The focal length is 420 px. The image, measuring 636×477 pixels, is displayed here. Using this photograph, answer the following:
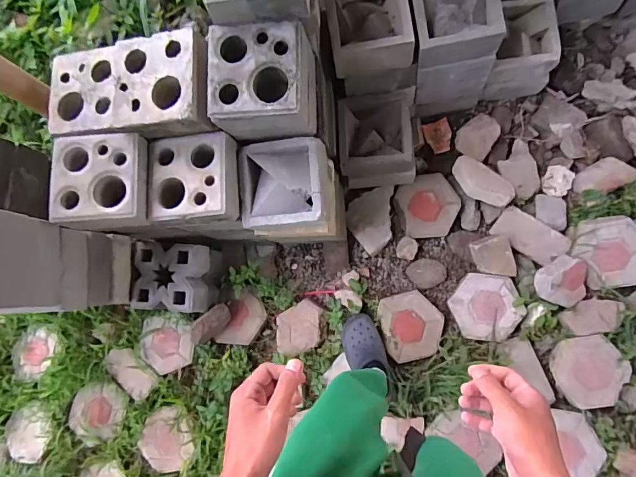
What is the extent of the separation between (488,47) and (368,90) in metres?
0.312

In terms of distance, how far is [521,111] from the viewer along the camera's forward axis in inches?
52.20

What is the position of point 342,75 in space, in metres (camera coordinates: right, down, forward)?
(0.063, -0.424, 1.086)

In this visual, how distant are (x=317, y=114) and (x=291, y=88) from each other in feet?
0.536

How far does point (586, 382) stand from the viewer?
3.946ft

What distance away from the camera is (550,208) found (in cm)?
124.2

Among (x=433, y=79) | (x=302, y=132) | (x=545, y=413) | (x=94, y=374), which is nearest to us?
(x=545, y=413)

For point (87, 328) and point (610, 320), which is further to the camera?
point (87, 328)

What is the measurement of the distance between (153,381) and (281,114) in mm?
997

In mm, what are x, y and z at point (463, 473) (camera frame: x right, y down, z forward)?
(205, 331, 587)

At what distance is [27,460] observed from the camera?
1346mm

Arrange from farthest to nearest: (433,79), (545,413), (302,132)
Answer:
(433,79), (302,132), (545,413)

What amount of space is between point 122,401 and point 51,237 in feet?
2.222

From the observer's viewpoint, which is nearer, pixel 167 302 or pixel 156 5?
pixel 167 302

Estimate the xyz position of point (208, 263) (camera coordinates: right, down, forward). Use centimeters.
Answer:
(-34.6, 7.9, 132.2)

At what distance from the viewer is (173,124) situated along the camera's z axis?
92.2 cm

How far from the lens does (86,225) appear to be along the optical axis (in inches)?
37.05

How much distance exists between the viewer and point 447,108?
4.255ft

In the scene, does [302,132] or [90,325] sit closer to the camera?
[302,132]

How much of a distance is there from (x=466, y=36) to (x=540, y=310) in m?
0.786

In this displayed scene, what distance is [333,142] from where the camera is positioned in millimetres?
1111

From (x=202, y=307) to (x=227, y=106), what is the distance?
2.023ft

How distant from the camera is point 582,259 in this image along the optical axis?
122.1 centimetres
